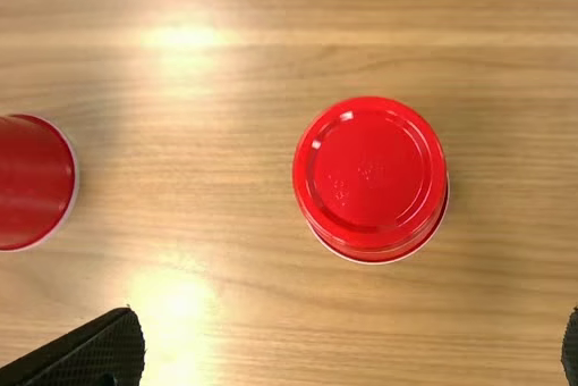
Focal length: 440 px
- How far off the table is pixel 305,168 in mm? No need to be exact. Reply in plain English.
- Pixel 305,168 is 113 millimetres above the table.
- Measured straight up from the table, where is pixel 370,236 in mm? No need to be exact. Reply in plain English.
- Measured up from the table, pixel 370,236 is at 114 millimetres.
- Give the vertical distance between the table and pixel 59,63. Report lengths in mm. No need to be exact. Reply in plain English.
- Relative to the table, the height of pixel 59,63 is 0 millimetres.
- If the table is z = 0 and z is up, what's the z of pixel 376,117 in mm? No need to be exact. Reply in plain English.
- Relative to the table, the height of pixel 376,117 is 114 millimetres.
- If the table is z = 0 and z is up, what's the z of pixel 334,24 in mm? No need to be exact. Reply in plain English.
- Relative to the table, the height of pixel 334,24 is 0 millimetres.
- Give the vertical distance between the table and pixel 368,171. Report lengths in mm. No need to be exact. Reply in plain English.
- Measured up from the table, pixel 368,171 is at 113 millimetres.
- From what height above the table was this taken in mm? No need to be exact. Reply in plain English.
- The lens's height over the table is 290 millimetres.
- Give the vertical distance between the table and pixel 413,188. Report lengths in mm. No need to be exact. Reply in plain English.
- Measured up from the table, pixel 413,188 is at 114 millimetres.
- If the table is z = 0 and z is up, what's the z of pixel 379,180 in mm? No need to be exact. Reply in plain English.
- Pixel 379,180 is 113 millimetres above the table.
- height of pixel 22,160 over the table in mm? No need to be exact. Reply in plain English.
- Measured up from the table, pixel 22,160 is at 38 millimetres.
